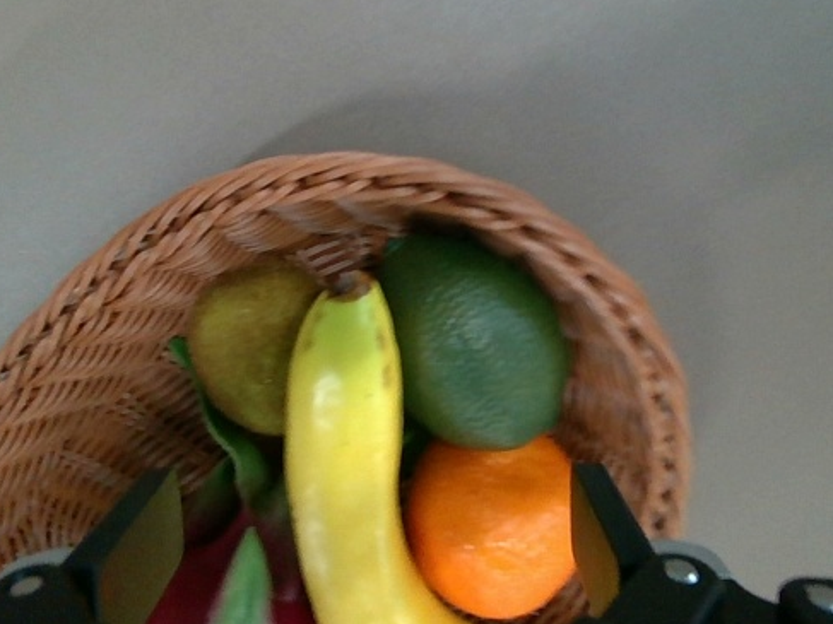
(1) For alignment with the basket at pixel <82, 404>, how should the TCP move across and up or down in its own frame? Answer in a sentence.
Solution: Go 12.9 cm left and 2.3 cm down.
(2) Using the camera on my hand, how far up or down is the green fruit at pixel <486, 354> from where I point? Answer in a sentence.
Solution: That's 1.5 cm up, gripper frame.
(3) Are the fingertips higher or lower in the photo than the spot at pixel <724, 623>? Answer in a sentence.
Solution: In the photo, the fingertips appear higher than the spot at pixel <724, 623>.
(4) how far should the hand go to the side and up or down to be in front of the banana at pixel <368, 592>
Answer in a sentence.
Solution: Jog 0.6 cm left and 6.3 cm down.
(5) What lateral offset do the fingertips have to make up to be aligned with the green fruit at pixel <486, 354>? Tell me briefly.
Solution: Close to 3.3 cm right.
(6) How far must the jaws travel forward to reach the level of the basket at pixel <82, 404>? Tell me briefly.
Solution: Still 11.1 cm.
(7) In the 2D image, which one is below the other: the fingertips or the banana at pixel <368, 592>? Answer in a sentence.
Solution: The banana at pixel <368, 592> appears below the fingertips in the 2D image.
